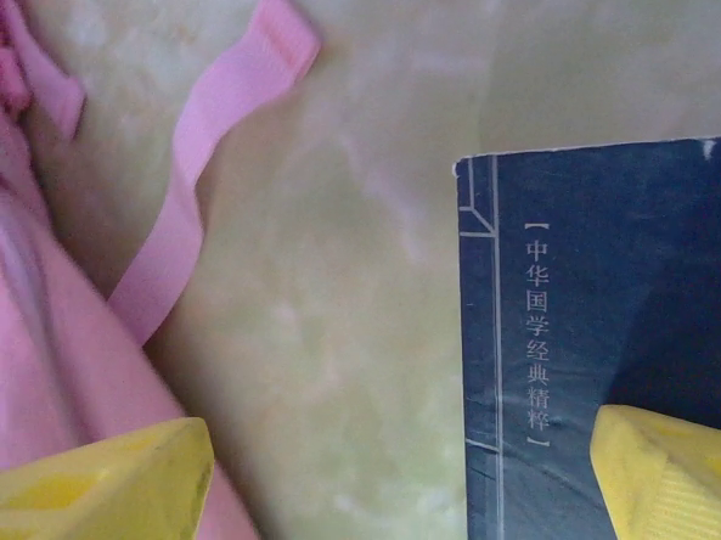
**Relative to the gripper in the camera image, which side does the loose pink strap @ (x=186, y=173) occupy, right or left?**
left

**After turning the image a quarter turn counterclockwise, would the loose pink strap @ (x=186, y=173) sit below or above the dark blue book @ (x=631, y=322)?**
below

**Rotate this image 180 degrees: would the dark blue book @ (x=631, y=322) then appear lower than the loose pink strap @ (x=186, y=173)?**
no

